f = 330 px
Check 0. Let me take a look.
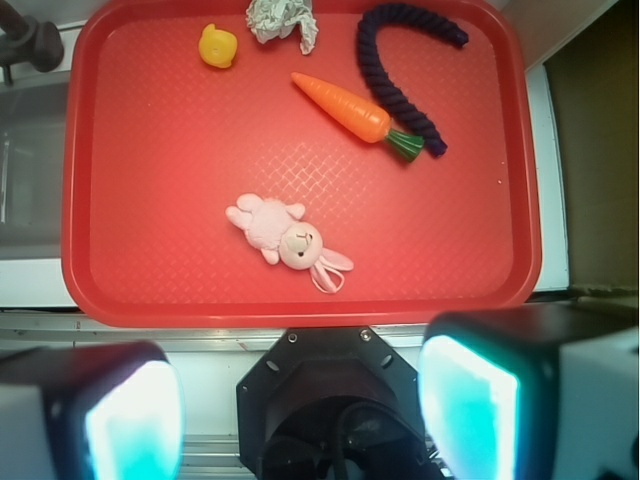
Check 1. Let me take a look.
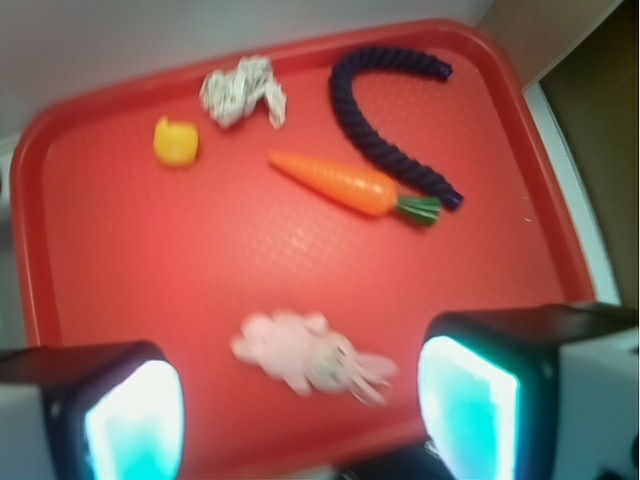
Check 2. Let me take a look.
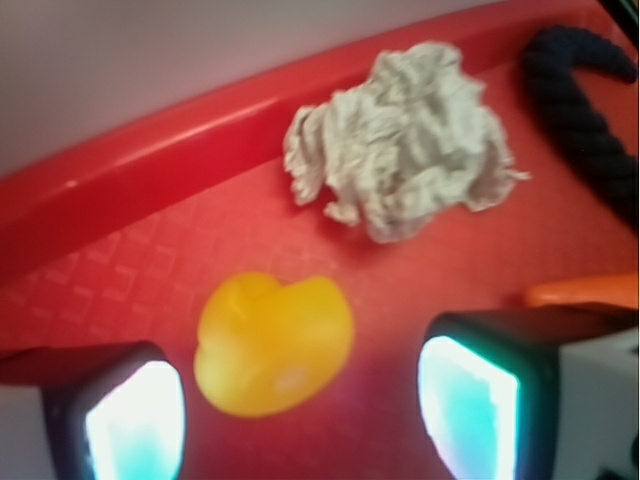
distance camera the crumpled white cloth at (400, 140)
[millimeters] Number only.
72

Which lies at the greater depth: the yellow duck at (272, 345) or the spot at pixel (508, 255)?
spot at pixel (508, 255)

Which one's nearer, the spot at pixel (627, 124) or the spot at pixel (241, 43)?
spot at pixel (241, 43)

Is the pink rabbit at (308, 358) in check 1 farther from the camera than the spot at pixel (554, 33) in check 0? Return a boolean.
False

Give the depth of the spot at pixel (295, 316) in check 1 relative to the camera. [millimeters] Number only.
211

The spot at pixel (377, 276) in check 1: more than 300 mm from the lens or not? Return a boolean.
False

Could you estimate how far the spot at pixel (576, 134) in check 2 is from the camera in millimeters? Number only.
109

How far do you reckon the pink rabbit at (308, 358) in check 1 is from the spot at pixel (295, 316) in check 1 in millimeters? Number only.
27

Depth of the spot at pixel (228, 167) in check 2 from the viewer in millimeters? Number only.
93

